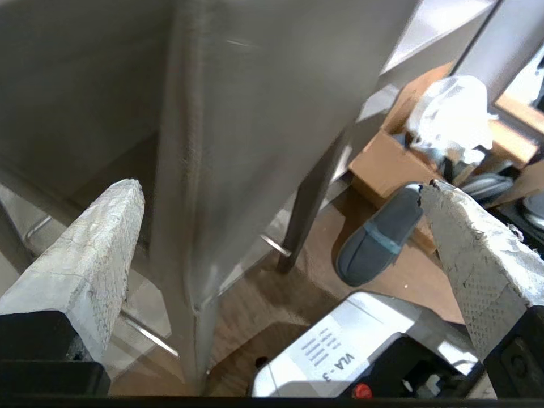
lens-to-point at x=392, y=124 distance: 37.1 inches
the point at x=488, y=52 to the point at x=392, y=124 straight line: 14.2 inches
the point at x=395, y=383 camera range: 23.1 inches
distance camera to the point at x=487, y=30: 39.4 inches
